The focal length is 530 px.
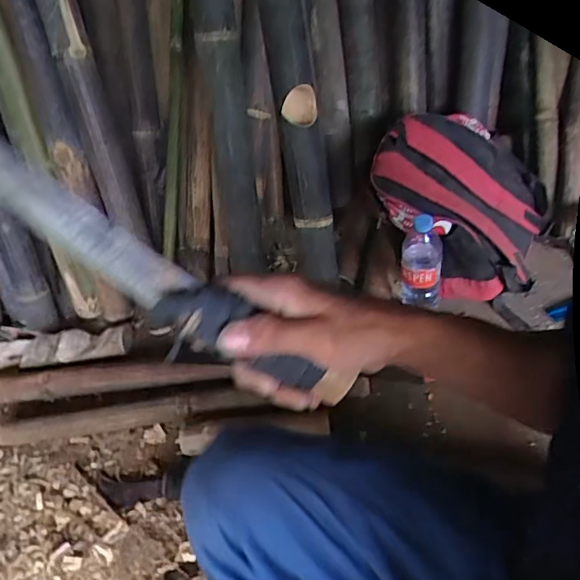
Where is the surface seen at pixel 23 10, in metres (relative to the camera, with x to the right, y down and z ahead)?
(-0.419, -0.439, 0.824)

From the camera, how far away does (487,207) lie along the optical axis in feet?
3.332

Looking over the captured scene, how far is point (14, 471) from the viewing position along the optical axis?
90.2 centimetres

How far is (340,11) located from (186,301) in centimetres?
97.3

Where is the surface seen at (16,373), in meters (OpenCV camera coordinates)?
(-0.519, 0.158, 0.998)

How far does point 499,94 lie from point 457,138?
0.211 meters

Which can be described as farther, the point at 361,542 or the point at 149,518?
the point at 149,518

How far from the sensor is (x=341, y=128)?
1194 mm

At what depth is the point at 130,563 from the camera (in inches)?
30.47

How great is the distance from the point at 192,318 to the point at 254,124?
2.755ft

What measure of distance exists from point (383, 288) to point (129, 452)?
21.80 inches

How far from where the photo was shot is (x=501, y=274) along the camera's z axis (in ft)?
3.062

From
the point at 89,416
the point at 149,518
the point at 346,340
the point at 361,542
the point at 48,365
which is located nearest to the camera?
the point at 346,340

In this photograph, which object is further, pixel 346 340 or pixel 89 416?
pixel 89 416

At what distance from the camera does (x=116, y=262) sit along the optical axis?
13.25 inches

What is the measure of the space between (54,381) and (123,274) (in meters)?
0.710

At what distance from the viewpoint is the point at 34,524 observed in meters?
0.826

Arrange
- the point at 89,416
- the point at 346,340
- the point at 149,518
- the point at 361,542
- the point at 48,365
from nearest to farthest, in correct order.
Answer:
the point at 346,340
the point at 361,542
the point at 149,518
the point at 89,416
the point at 48,365

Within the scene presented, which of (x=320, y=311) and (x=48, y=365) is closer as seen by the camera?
(x=320, y=311)

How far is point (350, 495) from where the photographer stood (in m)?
0.387

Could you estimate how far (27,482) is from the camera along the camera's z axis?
2.893 feet

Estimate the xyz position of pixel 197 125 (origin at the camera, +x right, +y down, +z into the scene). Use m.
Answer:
(-0.181, -0.324, 1.033)

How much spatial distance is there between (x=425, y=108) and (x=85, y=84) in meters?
0.727
